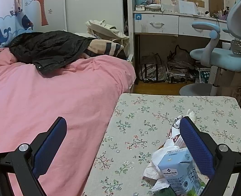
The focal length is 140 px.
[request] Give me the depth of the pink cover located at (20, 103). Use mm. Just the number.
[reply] 382
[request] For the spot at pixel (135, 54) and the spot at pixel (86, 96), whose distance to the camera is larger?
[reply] spot at pixel (135, 54)
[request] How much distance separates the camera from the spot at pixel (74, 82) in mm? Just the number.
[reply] 552
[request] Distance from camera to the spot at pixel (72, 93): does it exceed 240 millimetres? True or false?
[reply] true
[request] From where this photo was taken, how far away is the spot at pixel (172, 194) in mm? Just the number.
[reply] 190
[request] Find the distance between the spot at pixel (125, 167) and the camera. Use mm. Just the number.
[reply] 298
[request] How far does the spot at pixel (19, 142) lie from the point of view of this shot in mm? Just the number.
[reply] 257
